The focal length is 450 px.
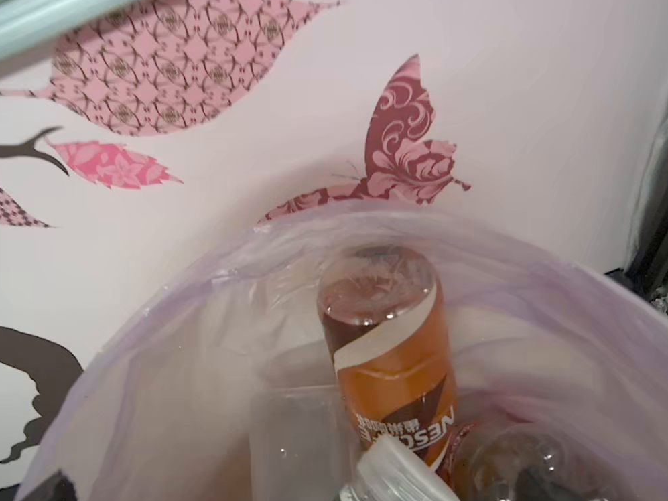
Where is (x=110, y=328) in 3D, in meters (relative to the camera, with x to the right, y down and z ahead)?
(-0.209, 0.068, 0.404)

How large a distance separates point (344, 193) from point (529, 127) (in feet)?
0.506

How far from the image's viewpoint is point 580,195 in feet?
1.464

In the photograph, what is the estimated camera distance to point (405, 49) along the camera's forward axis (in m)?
0.290

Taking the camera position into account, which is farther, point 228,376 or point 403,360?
point 228,376

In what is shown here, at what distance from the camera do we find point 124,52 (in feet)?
0.785

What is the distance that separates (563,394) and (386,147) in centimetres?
19.5

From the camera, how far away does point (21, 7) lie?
0.590 ft

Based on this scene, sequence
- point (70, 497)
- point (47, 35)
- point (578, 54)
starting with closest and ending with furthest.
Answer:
point (70, 497) → point (47, 35) → point (578, 54)

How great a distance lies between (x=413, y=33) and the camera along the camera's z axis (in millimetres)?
285

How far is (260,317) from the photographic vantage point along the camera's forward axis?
0.250 meters

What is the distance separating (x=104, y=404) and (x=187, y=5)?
0.191 meters

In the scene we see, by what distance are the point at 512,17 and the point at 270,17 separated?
15.8cm

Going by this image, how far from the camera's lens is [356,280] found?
0.708 feet

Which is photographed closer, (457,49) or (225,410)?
(225,410)

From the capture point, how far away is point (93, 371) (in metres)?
0.189

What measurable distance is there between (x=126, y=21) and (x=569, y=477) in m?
0.314

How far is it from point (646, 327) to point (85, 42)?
28.1 cm

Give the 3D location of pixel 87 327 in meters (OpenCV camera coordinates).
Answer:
(-0.226, 0.066, 0.394)

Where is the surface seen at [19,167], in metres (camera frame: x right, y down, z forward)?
(-0.202, -0.050, 0.269)

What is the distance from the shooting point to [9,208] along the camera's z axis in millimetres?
288

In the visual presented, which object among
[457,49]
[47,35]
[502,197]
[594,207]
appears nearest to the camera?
[47,35]

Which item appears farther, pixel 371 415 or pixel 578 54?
pixel 578 54
